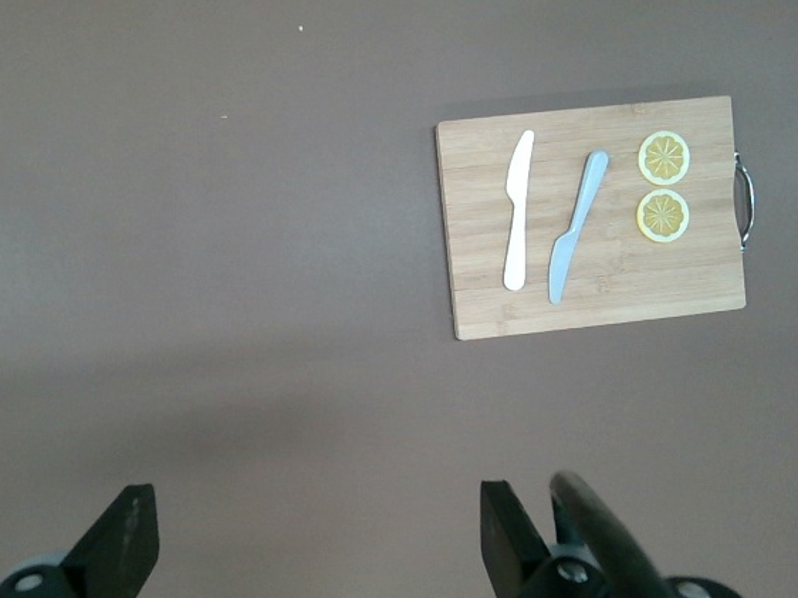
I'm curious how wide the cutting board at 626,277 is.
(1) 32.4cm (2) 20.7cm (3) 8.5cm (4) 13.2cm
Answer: (1) 32.4cm
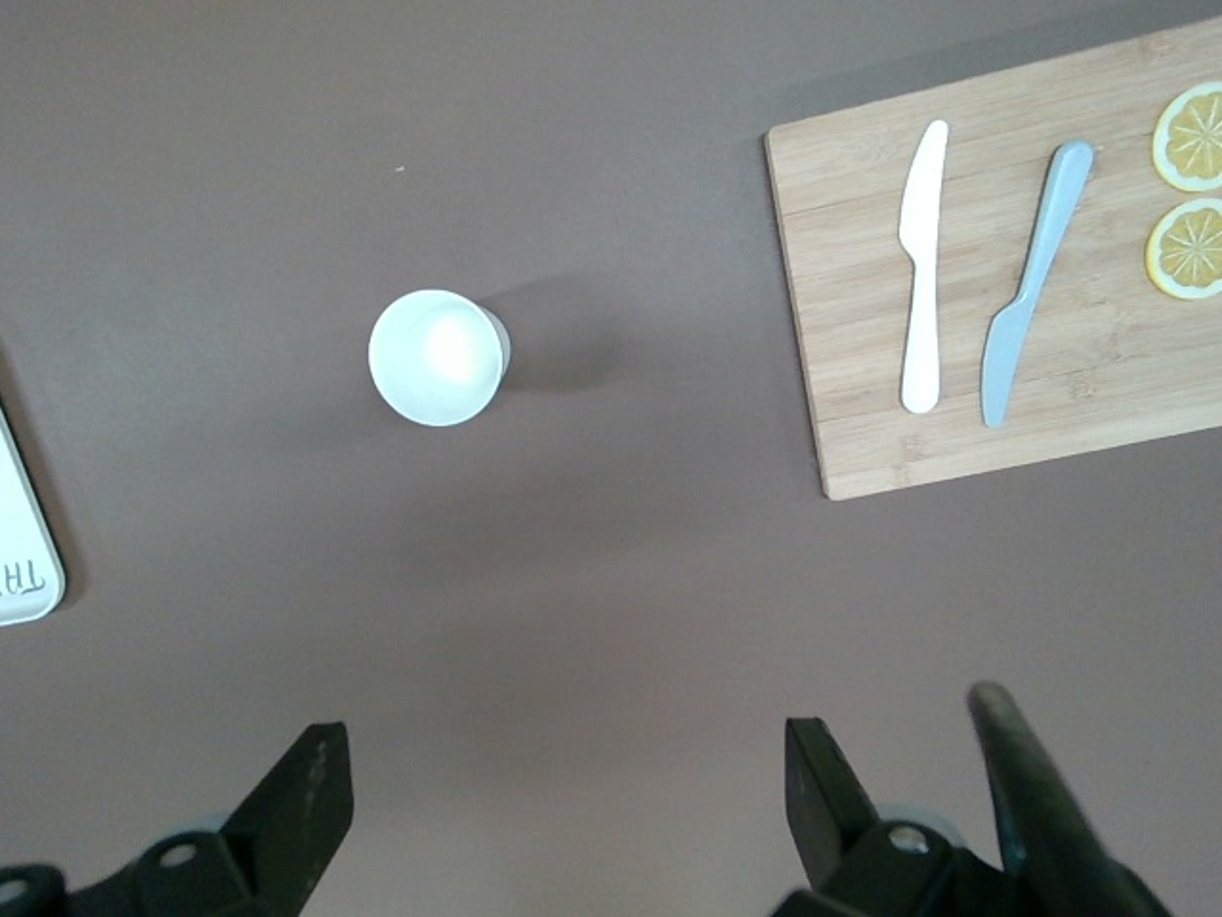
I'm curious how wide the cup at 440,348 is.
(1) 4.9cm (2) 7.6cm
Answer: (2) 7.6cm
